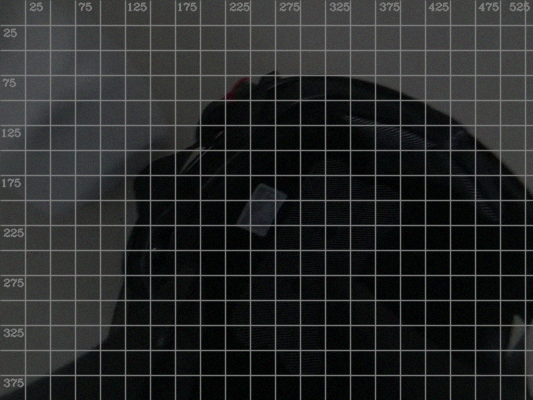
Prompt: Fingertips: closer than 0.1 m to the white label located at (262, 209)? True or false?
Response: False

